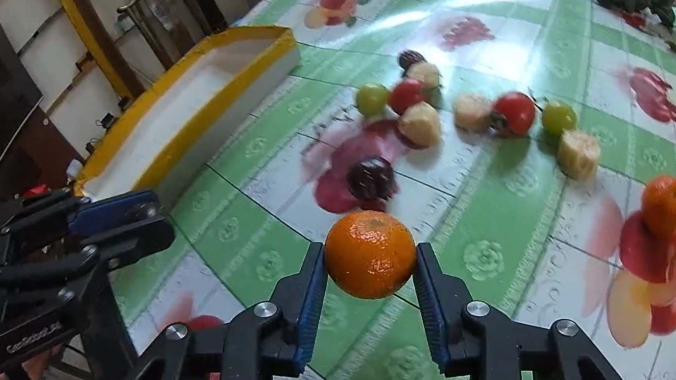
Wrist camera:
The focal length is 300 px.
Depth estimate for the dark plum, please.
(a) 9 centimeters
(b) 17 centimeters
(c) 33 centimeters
b
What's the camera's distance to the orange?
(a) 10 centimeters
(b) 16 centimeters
a
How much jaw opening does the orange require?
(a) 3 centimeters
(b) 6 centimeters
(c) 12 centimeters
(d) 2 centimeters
a
